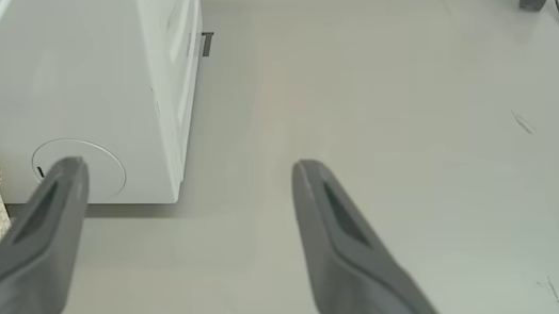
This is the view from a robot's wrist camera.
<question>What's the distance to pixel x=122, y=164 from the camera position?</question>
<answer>56.7 cm</answer>
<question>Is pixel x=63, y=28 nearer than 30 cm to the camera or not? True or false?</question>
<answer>False</answer>
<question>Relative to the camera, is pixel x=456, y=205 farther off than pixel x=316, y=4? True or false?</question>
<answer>False</answer>
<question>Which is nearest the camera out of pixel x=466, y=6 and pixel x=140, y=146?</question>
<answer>Pixel x=140, y=146</answer>
